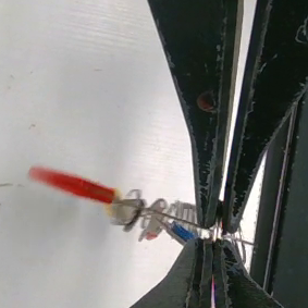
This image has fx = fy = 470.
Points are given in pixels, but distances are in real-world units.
est. distance point 137,22 to point 59,251: 21 cm.
point 218,69 camera depth: 11 cm.
estimated depth of point 202,175: 13 cm.
point 246,218 distance to camera: 45 cm.
point 59,251 depth value: 42 cm.
